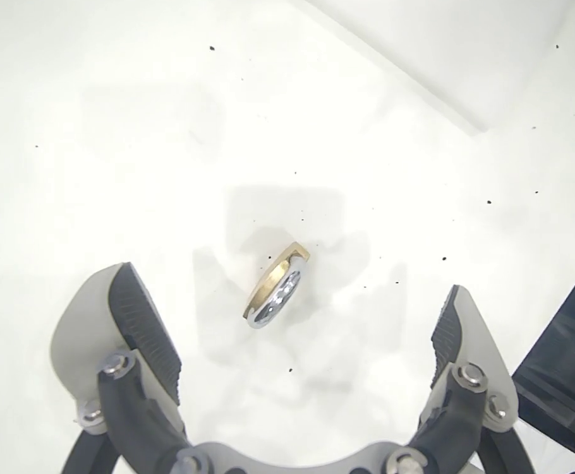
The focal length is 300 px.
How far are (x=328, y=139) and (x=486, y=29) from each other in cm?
11.4

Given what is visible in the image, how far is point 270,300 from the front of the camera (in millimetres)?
127

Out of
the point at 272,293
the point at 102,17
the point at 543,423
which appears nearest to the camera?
the point at 272,293

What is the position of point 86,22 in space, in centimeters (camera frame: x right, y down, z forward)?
(-10.4, -11.1, 16.6)

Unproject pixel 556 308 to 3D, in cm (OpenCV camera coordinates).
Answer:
(19.2, 5.0, 19.3)

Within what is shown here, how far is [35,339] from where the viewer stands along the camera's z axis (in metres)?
0.17

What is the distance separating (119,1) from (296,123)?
0.11 meters

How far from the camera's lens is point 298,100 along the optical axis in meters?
0.17

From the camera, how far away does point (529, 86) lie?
181 millimetres

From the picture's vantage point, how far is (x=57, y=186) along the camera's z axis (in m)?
0.17

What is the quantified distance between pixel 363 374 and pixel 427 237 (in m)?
0.10

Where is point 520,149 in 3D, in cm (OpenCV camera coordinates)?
(14.6, -5.6, 18.4)

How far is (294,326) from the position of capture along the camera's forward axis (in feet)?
0.60

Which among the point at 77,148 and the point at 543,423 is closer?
the point at 77,148

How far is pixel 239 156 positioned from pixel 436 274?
0.458 feet

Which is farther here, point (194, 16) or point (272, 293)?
point (194, 16)

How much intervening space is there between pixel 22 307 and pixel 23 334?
1.7 centimetres

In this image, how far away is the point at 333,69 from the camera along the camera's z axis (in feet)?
0.57

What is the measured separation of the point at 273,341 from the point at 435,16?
0.21m

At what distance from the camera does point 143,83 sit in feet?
0.56

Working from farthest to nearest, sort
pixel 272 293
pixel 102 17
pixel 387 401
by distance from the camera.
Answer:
pixel 387 401 → pixel 102 17 → pixel 272 293

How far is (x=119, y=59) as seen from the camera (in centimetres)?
16.8

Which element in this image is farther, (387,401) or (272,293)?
(387,401)
